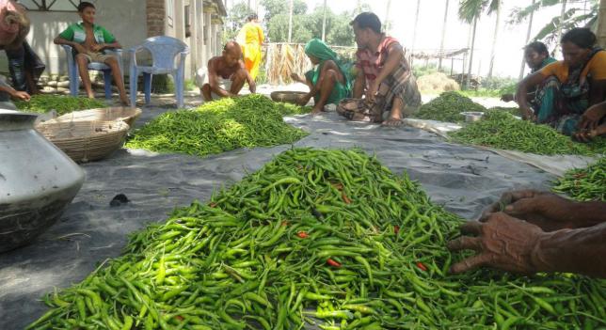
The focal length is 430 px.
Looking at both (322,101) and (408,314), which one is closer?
(408,314)

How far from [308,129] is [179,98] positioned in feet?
10.8

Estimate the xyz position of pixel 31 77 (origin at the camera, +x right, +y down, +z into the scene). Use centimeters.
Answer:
(-505, -163, 807)

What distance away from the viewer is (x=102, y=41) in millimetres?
8625

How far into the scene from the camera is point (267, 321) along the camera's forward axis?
1.79 meters

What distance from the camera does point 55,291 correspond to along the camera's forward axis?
192 centimetres

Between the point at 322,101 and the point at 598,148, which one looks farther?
the point at 322,101

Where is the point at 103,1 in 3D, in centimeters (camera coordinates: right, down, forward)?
(-483, -395, 1048)

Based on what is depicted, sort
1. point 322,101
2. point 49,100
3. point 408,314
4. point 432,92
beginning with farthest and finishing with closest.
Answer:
point 432,92 > point 322,101 > point 49,100 > point 408,314

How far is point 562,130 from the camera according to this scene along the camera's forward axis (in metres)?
6.43

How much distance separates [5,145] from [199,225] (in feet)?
3.55

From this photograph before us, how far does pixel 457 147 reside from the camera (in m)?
5.67

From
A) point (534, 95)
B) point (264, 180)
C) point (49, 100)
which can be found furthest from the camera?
point (534, 95)

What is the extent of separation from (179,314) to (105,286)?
0.35 meters

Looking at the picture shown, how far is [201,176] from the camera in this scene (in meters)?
4.11

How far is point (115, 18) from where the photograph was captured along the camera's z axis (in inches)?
416

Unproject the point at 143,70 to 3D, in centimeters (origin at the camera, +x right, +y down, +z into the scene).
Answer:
(-320, -190, 870)

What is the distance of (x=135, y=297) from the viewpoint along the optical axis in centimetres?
176

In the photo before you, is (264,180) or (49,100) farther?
(49,100)

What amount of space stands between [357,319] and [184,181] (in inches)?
100

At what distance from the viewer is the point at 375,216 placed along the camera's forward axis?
2332 millimetres

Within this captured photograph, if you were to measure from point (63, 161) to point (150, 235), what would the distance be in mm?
713

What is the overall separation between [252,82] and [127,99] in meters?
2.53
